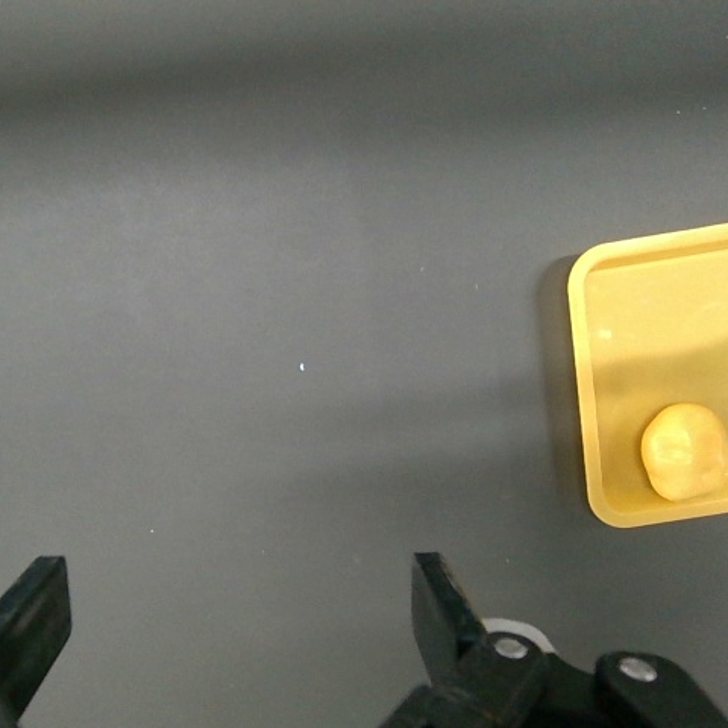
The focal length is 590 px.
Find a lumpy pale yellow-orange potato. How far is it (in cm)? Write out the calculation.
Location: (684, 440)
Opposite edges: (683, 404), (683, 499)
Size in pixels = 499 - 404 = 95 px
Actual size ≈ 8.6 cm
Distance = focal length · actual size / size in pixels = 590 · 8.6 / 95 = 53.4 cm
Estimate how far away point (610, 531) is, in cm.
57.2
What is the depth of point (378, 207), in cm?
53.4
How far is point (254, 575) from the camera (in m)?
0.58
